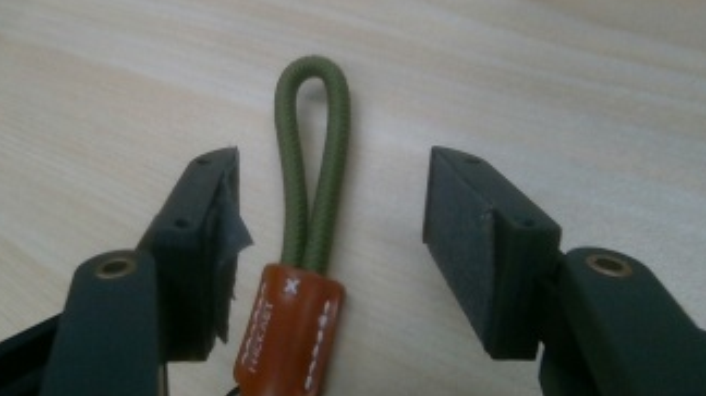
<question>Hey, how wide's the green strap at (310, 233)? [cm] Round it.</question>
<answer>2 centimetres.</answer>
<question>At what distance from the camera does the green strap at (310, 233) appear? [cm] Round it.</question>
<answer>14 centimetres.</answer>
